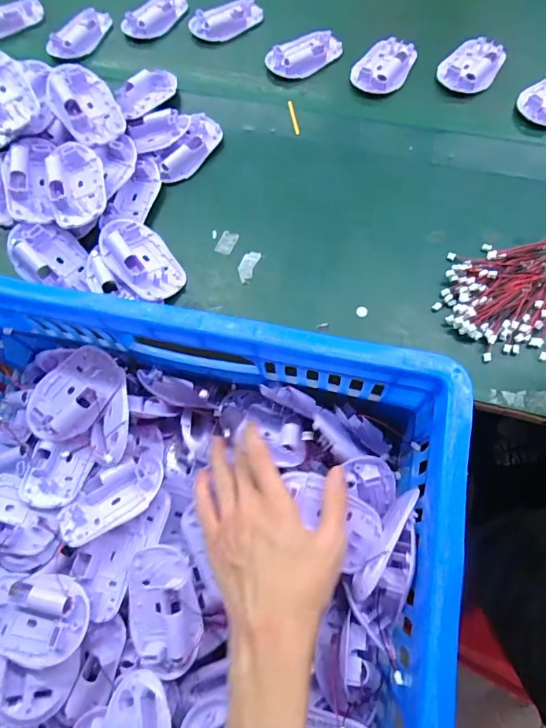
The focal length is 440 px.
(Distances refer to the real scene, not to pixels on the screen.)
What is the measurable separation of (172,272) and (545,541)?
0.465 meters

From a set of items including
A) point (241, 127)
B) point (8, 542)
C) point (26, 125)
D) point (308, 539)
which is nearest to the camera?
point (308, 539)

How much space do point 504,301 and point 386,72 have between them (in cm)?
30.4

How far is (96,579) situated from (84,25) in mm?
640

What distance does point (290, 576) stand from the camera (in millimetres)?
299

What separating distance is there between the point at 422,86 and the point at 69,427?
547mm

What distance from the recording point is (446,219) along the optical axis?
442 mm

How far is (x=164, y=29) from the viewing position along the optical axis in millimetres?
558

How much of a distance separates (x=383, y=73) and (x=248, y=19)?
0.636 ft

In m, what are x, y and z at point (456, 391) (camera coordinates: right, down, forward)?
(0.134, 0.020, 0.321)

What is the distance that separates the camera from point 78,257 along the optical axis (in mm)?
446

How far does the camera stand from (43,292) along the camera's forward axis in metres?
0.376

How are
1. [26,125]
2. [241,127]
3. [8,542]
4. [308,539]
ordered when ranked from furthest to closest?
[241,127], [26,125], [8,542], [308,539]

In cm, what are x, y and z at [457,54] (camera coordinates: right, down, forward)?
(22.0, -36.9, 52.0)

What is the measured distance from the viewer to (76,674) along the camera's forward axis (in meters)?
0.368

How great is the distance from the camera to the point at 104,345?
0.451m

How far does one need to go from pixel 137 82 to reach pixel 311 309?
1.086 feet

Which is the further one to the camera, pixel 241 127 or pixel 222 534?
pixel 241 127

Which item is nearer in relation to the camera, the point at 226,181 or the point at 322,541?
the point at 322,541

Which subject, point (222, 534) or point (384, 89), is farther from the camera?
point (384, 89)

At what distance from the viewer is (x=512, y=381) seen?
39.6cm

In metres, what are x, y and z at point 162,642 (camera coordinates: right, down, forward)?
(-0.087, 0.220, 0.351)

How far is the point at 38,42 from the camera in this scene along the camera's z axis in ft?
1.900
